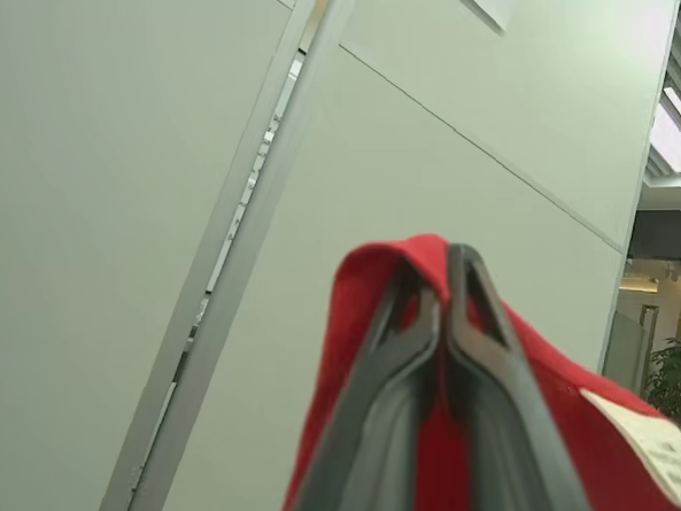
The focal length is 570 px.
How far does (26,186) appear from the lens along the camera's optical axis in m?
0.509

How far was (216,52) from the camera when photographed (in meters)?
0.597

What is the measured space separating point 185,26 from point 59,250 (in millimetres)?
242

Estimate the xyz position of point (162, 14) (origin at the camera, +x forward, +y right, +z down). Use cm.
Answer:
(55.0, -16.6, -22.9)

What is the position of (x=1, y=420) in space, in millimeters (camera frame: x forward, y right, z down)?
(538, -295, 145)

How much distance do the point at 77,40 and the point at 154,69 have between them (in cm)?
6.9

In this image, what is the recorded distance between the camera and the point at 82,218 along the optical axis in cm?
53.9

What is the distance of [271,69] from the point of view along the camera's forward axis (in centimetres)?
64.4

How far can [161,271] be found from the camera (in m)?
0.596

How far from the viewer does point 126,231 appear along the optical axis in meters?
0.569

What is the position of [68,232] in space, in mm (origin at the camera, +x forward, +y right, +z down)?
(534, -238, -21)

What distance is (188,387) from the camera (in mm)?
630

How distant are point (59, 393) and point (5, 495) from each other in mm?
97

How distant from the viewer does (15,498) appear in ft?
1.805

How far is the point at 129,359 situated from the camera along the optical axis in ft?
1.940
